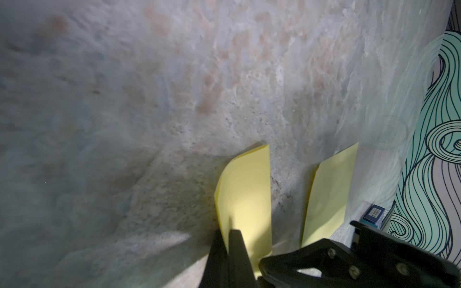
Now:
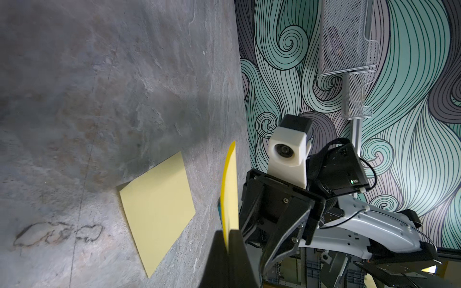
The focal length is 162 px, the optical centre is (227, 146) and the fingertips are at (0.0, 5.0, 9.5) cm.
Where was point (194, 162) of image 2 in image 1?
[362, 161]
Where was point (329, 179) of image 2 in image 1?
out of view
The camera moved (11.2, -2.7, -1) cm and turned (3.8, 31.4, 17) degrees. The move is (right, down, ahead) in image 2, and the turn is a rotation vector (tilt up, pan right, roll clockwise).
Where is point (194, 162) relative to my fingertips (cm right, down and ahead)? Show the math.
In image 1: (362, 161)
Lens distortion: small
With the camera's turn undone = (362, 161) rotated by (-3.8, -31.4, -17) degrees = (252, 148)
Disparity in x = 252 - 194 = 58 px
Pixels from centre = 252 - 227 = 25 px
Depth = (focal length · move right - pixels from centre · move ahead) / disparity = (162 · 11.2 - 25 · (-1)) / 58 = (1814.4 - (-25)) / 58 = 1839.4 / 58 = 31.7 cm
Right of the camera ≈ -6.6 cm
Down from the camera ≈ 2.9 cm
Offset = (right, down, depth) - fingertips = (-6.6, 2.9, 31.7) - (0.0, 5.0, 9.5) = (-6.6, -2.1, 22.2) cm
Between the fingers? no
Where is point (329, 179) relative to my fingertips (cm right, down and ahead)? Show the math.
In image 1: out of view, so can't triangulate
Depth by eye ≈ 24.0 cm
Right of the camera ≈ 15.1 cm
Down from the camera ≈ 4.6 cm
Offset = (right, down, depth) - fingertips = (15.1, 4.6, 24.0) - (0.0, 5.0, 9.5) = (15.1, -0.4, 14.5) cm
Between the fingers? no
